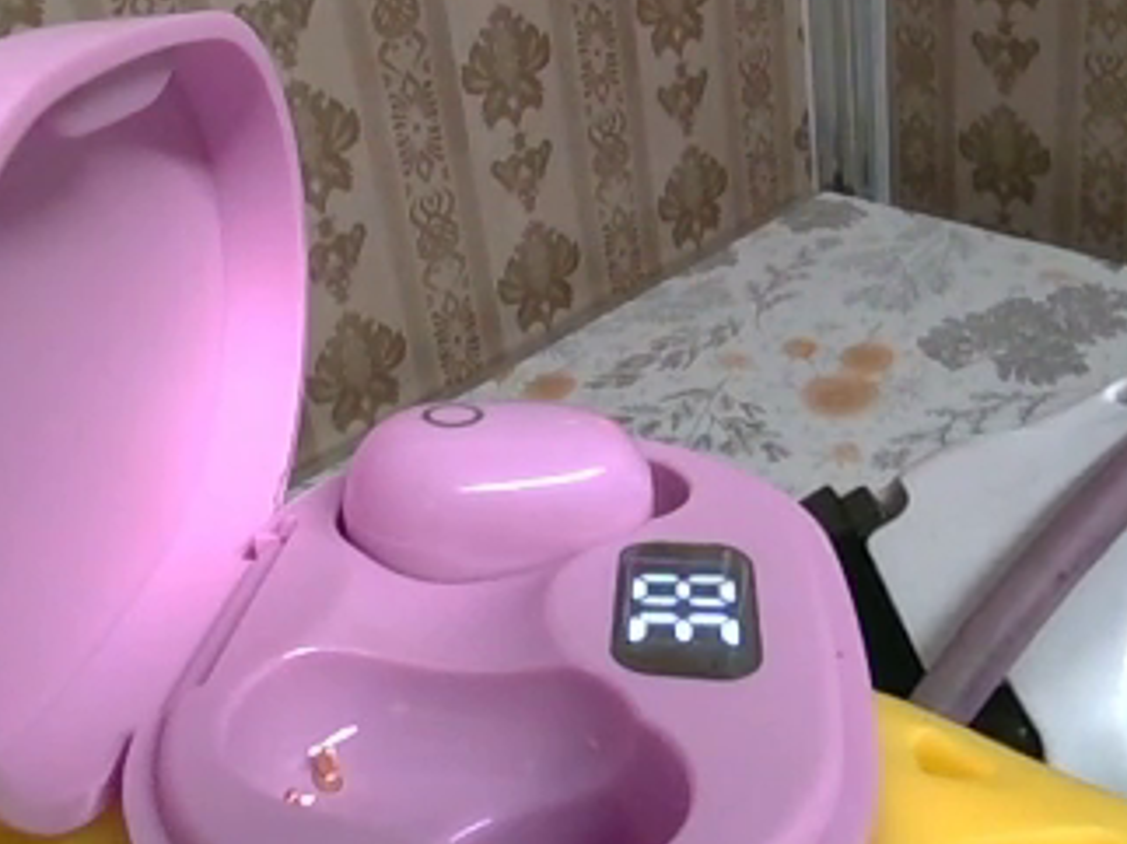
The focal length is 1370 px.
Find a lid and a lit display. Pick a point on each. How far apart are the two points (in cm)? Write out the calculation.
Lid: pixel (29, 386), depth ≈ 8.0 cm
Lit display: pixel (684, 607), depth ≈ 8.1 cm
Gap across the image ≈ 4.1 cm
Depth gap = 8.1 - 8.0 = 0.1 cm
Straight-line distance = sqrt(gap across the image^2 + depth gap^2) = sqrt(4.1^2 + 0.1^2) = 4.1 cm
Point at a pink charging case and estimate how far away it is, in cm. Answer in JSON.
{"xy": [537, 824], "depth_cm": 7.2}
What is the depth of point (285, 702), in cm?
7.6
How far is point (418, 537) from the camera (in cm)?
8.7
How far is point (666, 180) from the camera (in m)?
0.913
